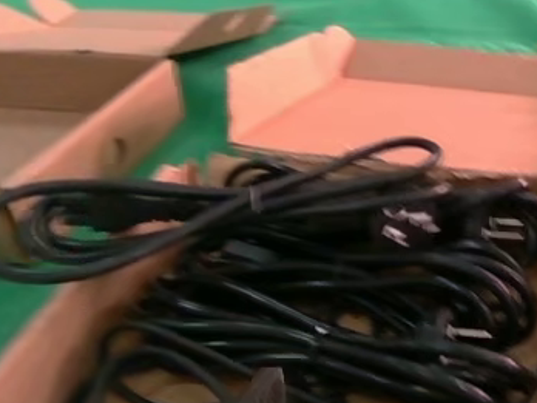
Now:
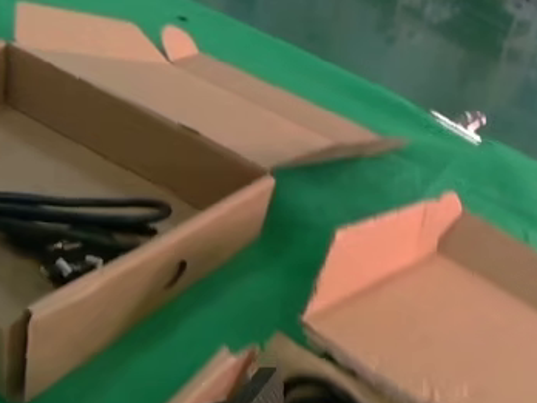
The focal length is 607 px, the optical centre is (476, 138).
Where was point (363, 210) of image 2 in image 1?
hidden
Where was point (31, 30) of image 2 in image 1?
out of view
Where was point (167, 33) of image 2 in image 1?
[35, 1]
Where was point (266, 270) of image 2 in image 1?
[199, 134]
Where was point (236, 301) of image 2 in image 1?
[182, 160]
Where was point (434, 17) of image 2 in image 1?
out of view
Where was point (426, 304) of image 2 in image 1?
[337, 108]
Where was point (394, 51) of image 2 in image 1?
out of view
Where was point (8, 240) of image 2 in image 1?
out of view
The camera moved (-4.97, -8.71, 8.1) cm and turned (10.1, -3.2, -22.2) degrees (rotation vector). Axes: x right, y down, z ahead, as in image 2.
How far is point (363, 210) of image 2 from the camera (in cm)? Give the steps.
Same point in image 1: hidden, so can't triangulate
Depth ≈ 50.6 cm
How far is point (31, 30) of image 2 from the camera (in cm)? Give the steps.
Same point in image 1: out of view, so can't triangulate
Depth ≈ 48.6 cm
